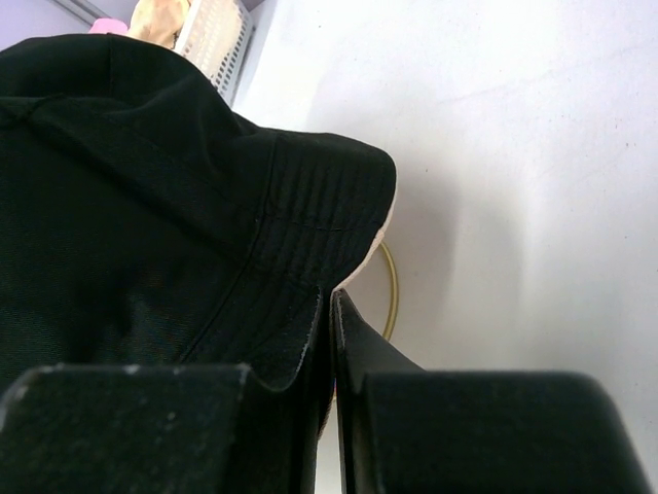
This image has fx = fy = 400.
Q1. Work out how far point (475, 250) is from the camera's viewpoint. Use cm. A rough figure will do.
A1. 24 centimeters

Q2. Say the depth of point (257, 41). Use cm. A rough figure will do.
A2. 59 centimeters

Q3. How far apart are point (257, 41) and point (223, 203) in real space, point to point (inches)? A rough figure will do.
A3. 20 inches

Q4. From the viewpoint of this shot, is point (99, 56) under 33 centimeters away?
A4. yes

